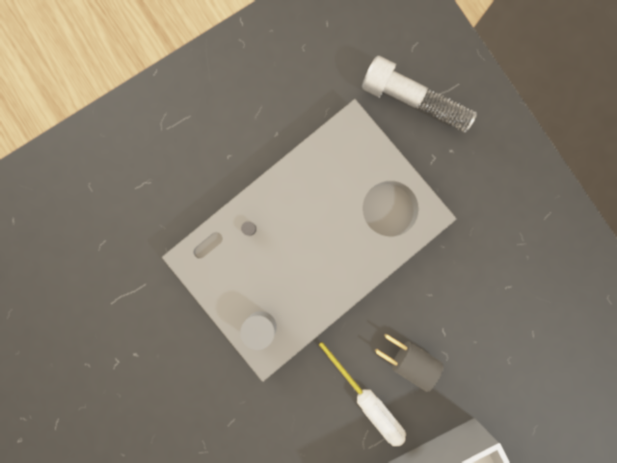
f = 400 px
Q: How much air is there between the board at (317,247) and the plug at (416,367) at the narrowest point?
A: 1.3 in
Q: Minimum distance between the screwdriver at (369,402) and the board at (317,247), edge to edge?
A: 0.3 in
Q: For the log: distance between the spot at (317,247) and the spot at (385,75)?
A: 5.1 in
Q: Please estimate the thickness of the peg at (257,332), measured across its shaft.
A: 0.9 in
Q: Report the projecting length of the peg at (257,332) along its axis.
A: 0.8 in
